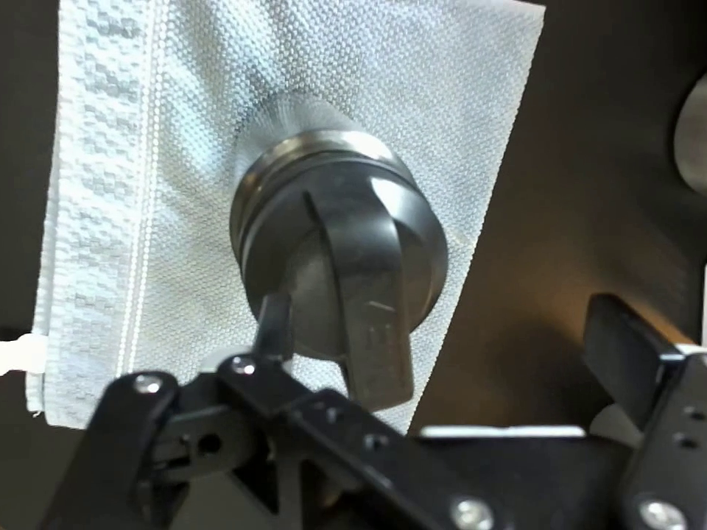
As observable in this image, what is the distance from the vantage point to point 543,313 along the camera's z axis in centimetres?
51.1

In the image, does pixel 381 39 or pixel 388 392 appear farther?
pixel 381 39

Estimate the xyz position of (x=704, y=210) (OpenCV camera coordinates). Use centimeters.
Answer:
(32.0, -4.9, 50.1)

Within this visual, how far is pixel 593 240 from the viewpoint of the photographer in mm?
491

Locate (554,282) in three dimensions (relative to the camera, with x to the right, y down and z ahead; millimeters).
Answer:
(184, 16, 500)

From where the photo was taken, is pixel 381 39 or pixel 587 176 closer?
pixel 381 39

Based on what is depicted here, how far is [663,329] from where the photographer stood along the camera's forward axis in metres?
0.542

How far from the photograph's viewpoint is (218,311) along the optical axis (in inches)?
17.56

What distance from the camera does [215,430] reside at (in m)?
0.113

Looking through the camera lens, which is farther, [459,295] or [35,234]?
[459,295]

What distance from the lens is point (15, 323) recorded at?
431 mm

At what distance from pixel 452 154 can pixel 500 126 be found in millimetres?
44

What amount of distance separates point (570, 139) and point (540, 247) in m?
0.095

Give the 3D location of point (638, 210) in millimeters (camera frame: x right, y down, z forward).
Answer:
(253, -49, 488)

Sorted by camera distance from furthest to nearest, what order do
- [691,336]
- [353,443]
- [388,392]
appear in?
[691,336]
[388,392]
[353,443]

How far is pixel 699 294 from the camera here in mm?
534

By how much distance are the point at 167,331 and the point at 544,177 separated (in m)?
0.341

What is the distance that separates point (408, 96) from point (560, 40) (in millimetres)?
130

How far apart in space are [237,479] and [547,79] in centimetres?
40.8

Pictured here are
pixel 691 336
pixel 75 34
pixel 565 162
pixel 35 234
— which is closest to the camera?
pixel 75 34

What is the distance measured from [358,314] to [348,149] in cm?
7.0

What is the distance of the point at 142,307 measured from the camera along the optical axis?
0.435 meters

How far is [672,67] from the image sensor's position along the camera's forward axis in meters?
0.445
